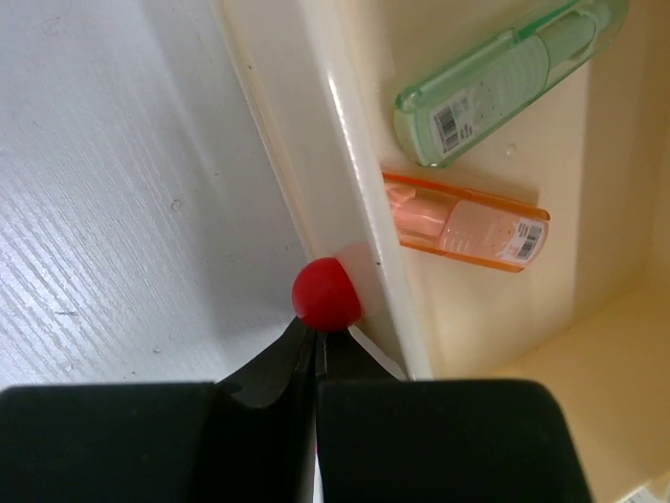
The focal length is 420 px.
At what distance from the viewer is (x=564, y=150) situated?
0.16 meters

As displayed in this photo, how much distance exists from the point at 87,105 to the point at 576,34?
14.5 centimetres

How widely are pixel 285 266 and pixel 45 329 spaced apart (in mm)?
71

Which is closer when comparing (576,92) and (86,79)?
(86,79)

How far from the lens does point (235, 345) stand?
143 millimetres

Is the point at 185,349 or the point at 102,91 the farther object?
the point at 185,349

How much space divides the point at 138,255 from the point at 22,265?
0.03 metres

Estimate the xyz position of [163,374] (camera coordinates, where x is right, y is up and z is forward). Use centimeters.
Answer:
(-5.8, -4.0, 13.8)

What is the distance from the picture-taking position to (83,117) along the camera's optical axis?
10.0 cm

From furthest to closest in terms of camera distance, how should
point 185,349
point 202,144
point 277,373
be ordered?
point 185,349, point 202,144, point 277,373

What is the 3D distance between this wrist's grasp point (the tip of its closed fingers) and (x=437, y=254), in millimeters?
47

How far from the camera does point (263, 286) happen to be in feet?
0.45

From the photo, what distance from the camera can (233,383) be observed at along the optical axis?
0.08m

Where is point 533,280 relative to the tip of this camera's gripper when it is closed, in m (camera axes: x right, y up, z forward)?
(0.094, 0.008, 0.037)

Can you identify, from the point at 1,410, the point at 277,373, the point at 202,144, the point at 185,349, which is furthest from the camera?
the point at 185,349

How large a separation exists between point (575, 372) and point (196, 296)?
0.17m

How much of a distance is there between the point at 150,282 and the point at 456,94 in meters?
0.11

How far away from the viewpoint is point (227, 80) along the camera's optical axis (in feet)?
0.35

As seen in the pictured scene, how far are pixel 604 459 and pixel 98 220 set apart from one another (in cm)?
19.0

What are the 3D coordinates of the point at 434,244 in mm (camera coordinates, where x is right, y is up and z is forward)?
(35, 4, 150)

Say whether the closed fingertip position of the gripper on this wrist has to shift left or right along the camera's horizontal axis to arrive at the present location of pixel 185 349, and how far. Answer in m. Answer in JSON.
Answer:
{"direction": "left", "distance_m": 0.045}

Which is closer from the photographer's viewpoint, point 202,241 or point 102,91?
point 102,91

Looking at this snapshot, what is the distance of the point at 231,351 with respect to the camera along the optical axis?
14.4cm

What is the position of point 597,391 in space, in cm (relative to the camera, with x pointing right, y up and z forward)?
(11.2, -5.9, 17.5)

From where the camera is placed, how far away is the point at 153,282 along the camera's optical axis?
0.404 ft

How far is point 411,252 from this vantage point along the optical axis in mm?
156

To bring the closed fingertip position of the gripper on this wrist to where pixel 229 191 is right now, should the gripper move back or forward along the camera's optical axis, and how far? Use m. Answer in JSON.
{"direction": "back", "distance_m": 0.029}
